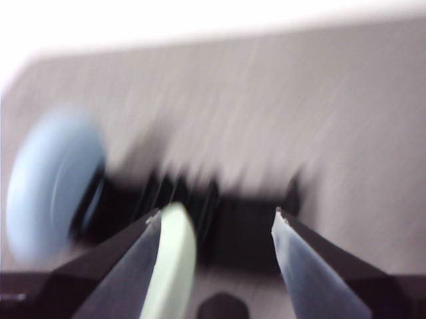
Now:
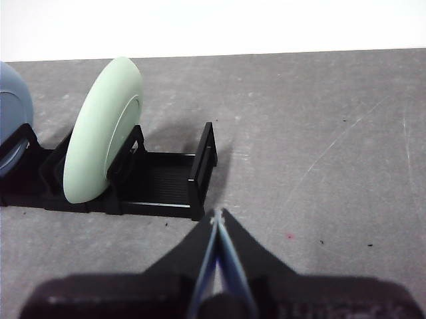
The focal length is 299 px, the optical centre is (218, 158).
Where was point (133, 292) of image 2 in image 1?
on the gripper
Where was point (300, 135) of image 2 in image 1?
[411, 161]
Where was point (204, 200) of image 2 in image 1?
hidden
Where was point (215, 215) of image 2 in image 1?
on the gripper
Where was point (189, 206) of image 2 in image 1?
hidden
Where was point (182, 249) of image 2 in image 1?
on the gripper
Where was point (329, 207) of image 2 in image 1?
out of view
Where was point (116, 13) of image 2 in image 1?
out of view
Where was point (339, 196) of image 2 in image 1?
out of view
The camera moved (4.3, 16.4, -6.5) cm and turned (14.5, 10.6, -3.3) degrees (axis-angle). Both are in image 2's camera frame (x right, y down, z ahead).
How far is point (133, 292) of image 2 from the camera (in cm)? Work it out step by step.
In image 1: it moves with the camera, so can't triangulate
Depth by eye ≈ 5.3 cm
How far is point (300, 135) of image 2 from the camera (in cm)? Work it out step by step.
In image 1: (411, 161)
Lens distortion: small
Without the rotation = (411, 161) rotated by (-14.5, -10.6, 3.3) degrees = (343, 244)
Parallax in y = 244 - 135 = 109 px
Pixels from centre = 244 - 158 = 86 px
Depth = (focal length × move down - pixels from centre × move ahead) / parallax = (299 × 16.4 - 86 × (-6.5)) / 109 = (4903.6 - (-559)) / 109 = 5462.6 / 109 = 50.1 cm
